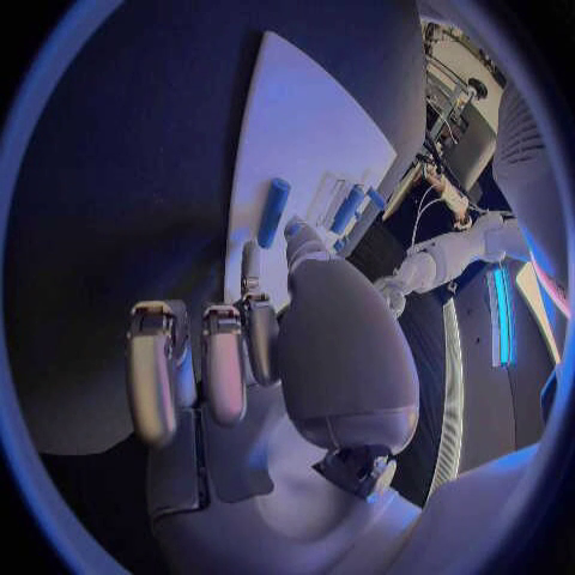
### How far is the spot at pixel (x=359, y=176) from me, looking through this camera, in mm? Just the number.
210

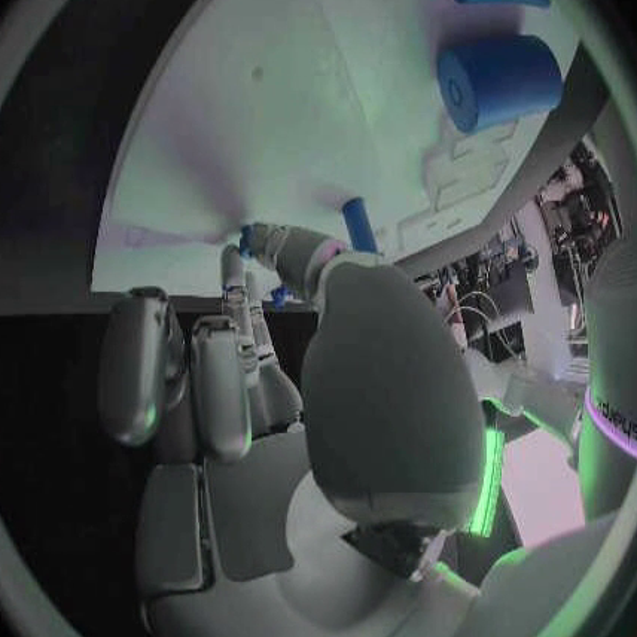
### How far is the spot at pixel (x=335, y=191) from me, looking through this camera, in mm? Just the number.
127

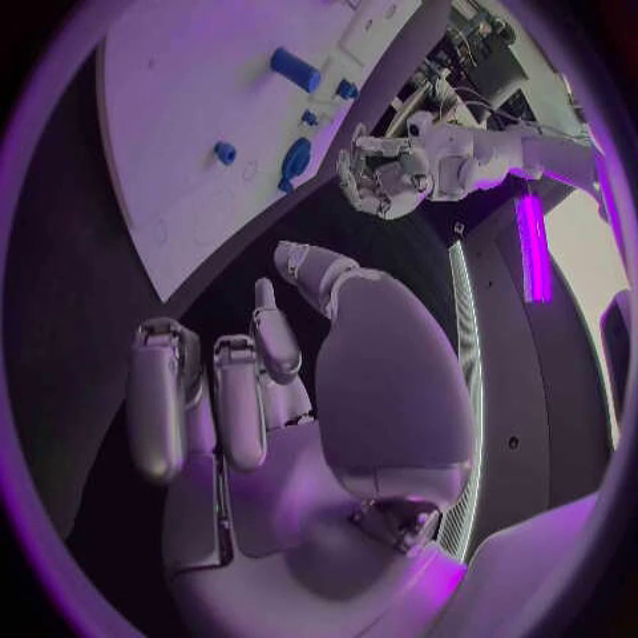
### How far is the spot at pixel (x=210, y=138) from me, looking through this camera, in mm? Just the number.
97

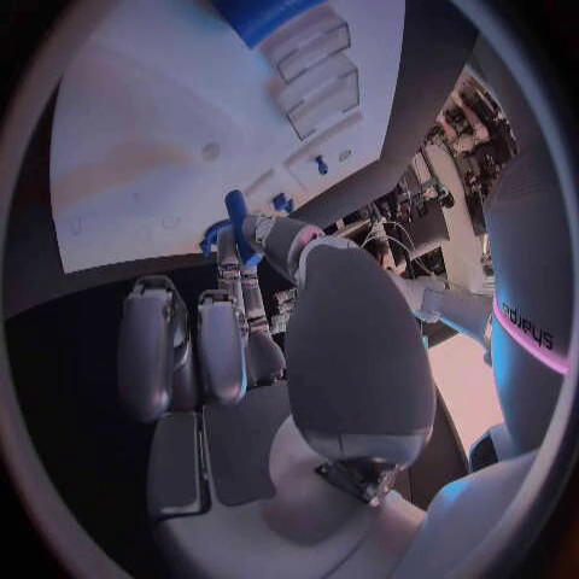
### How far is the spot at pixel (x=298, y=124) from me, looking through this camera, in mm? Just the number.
116

